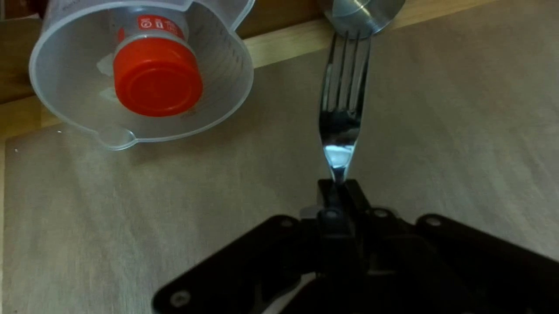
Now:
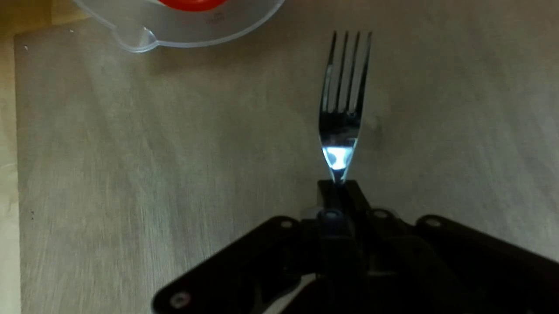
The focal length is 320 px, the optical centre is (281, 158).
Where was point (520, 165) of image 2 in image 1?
[475, 219]
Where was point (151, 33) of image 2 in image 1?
[130, 132]
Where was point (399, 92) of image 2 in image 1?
[359, 161]
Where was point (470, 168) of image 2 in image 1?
hidden
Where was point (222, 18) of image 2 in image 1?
[194, 114]
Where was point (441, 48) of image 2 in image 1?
[391, 120]
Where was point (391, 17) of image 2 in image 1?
hidden
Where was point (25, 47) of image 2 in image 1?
[15, 150]
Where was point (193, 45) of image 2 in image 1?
[170, 138]
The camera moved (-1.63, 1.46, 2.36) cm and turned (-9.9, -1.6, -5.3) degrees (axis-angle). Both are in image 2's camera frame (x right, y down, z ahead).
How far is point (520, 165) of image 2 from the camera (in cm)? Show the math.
In image 1: (475, 219)
Lens distortion: small
Without the rotation = (475, 219) rotated by (9.9, 1.6, 5.3) degrees = (479, 181)
Parallax in x = 479 - 520 = -41 px
Pixels from centre = 479 - 281 = 198 px
Depth = (focal length × move right - pixels from centre × move ahead) / parallax = (320 × (-1.63) - 198 × 2.36) / (-41) = (-521.6 - 467.28) / (-41) = -988.88 / (-41) = 24.1 cm
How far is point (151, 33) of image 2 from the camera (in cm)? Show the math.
In image 1: (130, 132)
Lens distortion: small
Without the rotation = (130, 132) rotated by (9.9, 1.6, 5.3) degrees = (142, 62)
Parallax in y = 62 - 33 = 29 px
Pixels from centre = 62 - 158 = -96 px
Depth = (focal length × move down - pixels from centre × move ahead) / parallax = (320 × 1.46 - (-96) × 2.36) / 29 = (467.2 - (-226.56)) / 29 = 693.76 / 29 = 23.9 cm
